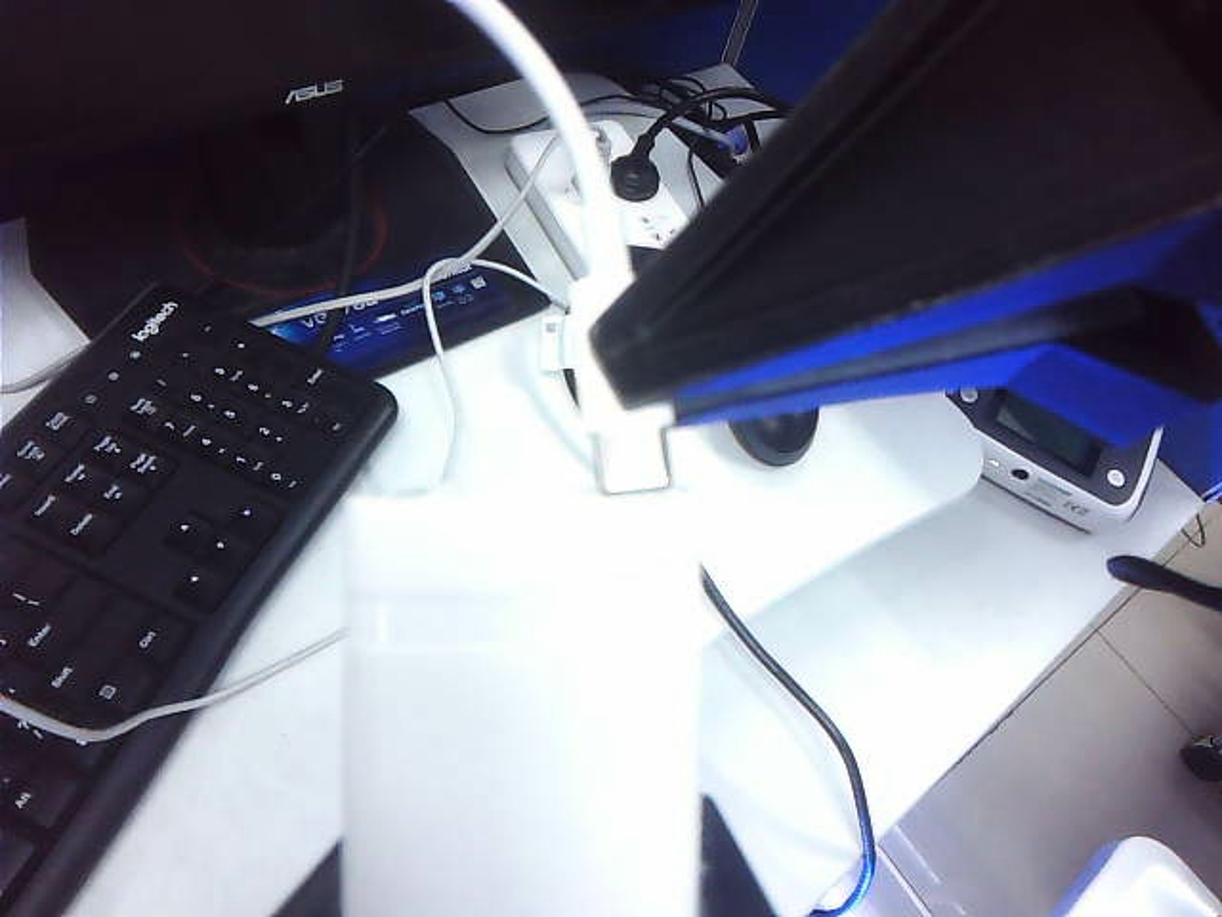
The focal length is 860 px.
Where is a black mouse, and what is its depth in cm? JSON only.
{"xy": [774, 440], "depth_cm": 52.5}
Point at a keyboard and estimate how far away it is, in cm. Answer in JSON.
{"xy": [172, 472], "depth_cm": 40.5}
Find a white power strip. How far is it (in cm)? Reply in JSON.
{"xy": [652, 220], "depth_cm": 58.6}
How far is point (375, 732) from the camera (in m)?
0.093
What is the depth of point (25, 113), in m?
0.345
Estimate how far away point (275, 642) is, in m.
0.416
